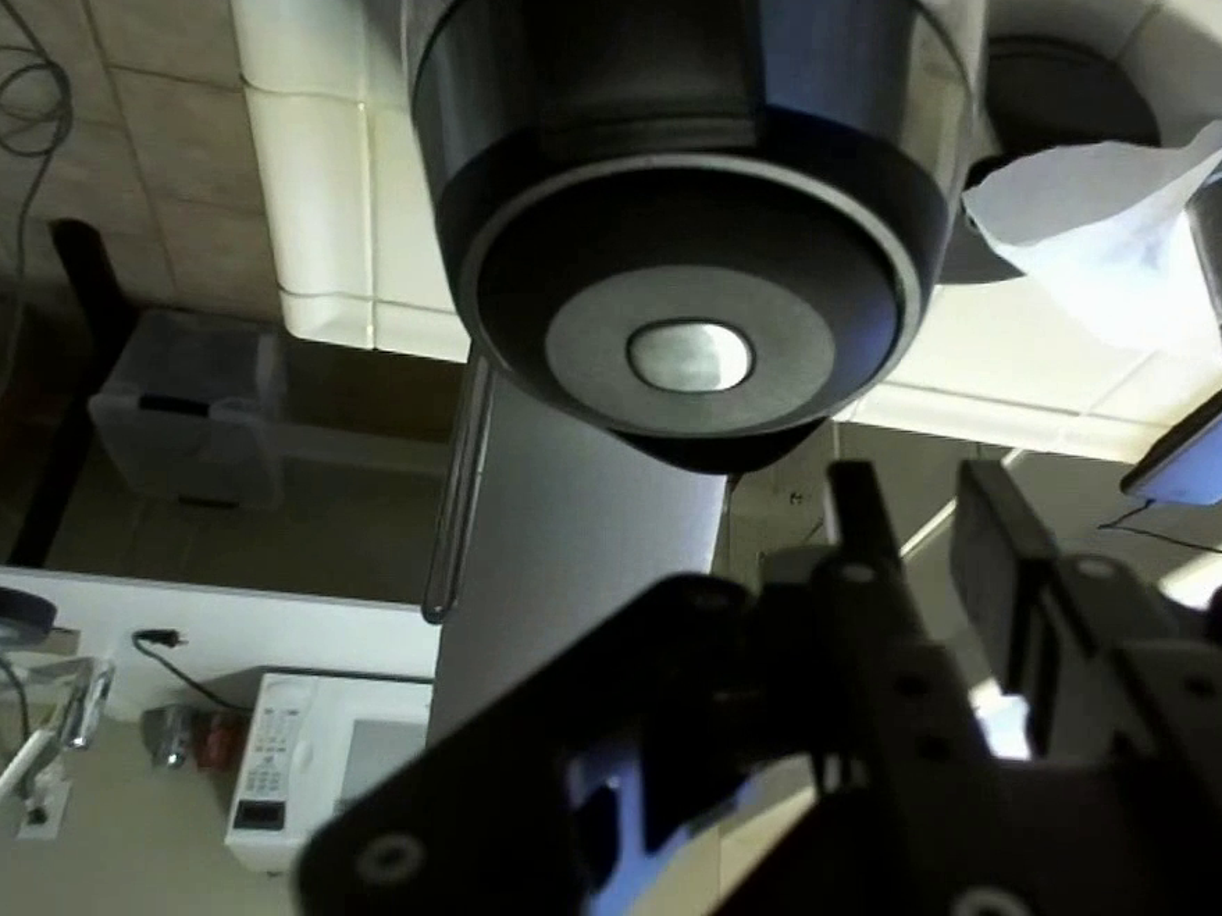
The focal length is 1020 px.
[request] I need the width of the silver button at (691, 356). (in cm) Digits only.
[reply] 2.6
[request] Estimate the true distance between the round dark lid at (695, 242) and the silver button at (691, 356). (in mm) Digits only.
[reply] 35
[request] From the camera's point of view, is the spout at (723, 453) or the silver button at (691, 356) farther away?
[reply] spout
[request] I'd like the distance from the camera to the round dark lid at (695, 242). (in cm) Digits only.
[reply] 19.5
